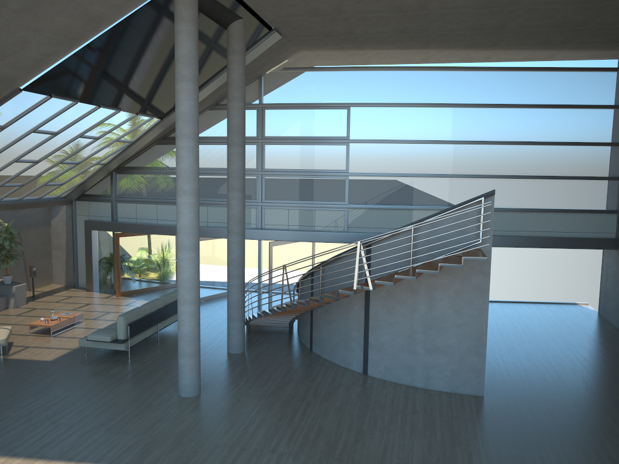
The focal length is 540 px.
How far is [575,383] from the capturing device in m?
10.1

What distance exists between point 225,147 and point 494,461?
10.9 metres

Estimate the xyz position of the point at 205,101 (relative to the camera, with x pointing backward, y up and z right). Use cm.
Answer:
(-1465, 356, -285)

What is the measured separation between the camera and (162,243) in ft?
57.2

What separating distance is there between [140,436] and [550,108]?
1255 cm

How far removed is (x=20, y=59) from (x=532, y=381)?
1057 centimetres

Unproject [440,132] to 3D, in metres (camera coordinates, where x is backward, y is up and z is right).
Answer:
(-14.35, 2.68, 3.50)

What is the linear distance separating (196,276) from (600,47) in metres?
11.5

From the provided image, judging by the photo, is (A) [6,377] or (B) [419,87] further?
(B) [419,87]

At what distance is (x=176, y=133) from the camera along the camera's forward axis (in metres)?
8.81

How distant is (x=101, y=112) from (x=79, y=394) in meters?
6.08

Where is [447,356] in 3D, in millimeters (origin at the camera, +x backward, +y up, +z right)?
(-9538, -2210, 2457)

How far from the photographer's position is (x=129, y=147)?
49.0ft

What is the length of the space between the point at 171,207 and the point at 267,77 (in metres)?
4.76

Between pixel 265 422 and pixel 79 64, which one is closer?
pixel 265 422

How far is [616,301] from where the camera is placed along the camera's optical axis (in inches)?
555

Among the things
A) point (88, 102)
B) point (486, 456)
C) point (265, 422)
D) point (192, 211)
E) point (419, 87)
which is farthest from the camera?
point (419, 87)

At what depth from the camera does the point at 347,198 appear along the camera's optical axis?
14731 millimetres

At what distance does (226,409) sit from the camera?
875 cm

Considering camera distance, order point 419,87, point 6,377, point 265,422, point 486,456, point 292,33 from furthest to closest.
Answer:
point 419,87 > point 292,33 > point 6,377 > point 265,422 > point 486,456

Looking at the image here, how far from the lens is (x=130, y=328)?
11.0 metres

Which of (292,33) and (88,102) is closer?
(88,102)

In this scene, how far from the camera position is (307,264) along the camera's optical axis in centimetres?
1634
